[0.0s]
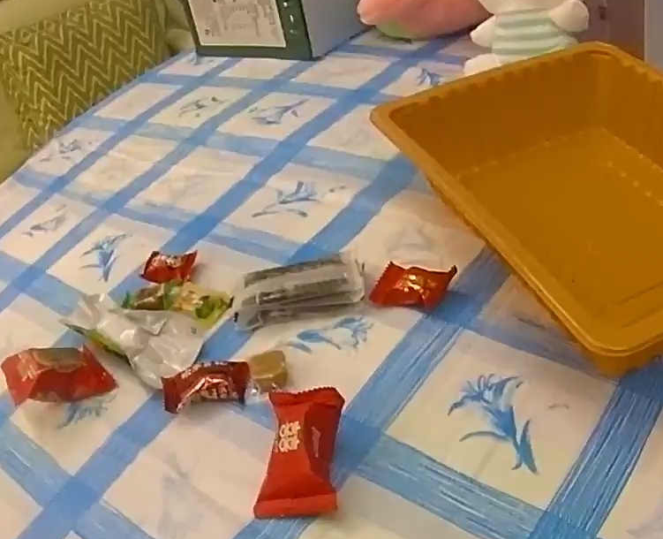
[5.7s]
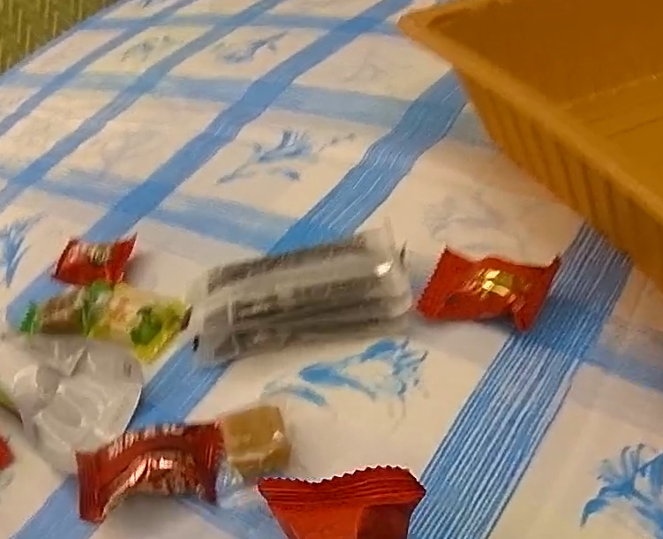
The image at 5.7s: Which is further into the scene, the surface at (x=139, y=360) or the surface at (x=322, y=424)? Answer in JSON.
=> {"result": "surface at (x=139, y=360)"}
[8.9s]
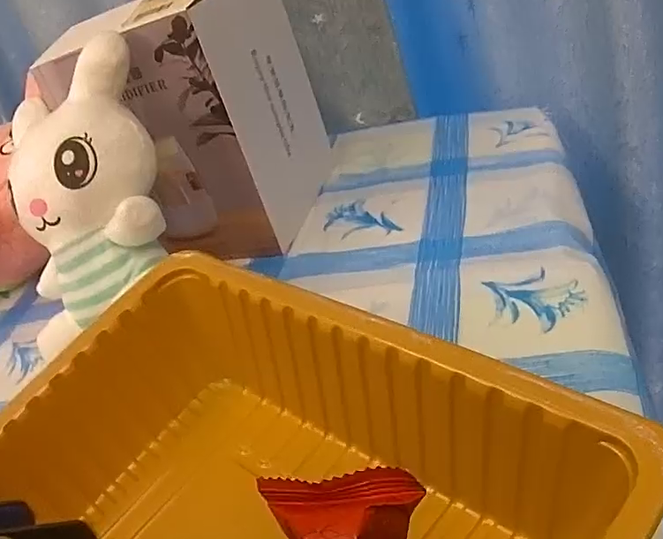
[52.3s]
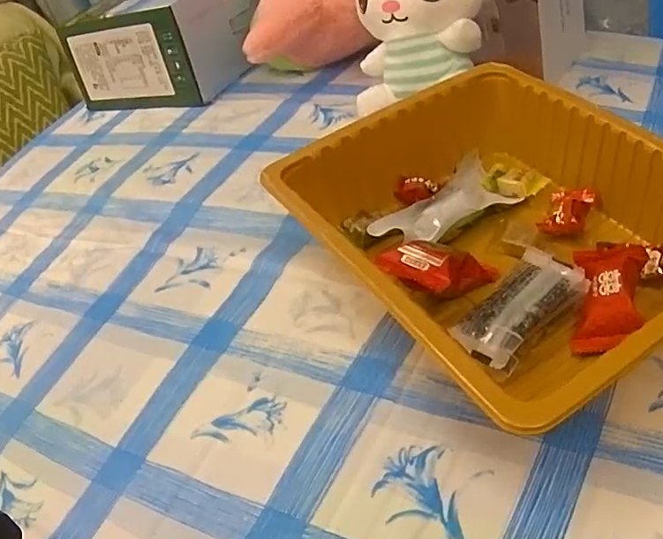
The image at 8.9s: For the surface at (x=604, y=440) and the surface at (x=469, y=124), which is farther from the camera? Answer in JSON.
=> {"result": "surface at (x=469, y=124)"}
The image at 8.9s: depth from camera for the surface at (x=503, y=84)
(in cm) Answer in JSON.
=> {"result_cm": 56.3}
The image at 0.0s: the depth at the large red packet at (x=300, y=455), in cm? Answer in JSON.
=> {"result_cm": 30.2}
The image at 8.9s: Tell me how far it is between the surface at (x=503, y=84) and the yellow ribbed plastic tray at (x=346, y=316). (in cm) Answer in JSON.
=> {"result_cm": 37.7}
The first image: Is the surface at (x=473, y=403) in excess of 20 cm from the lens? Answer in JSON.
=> {"result": true}
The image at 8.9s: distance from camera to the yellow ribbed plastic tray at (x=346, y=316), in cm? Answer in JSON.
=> {"result_cm": 26.9}
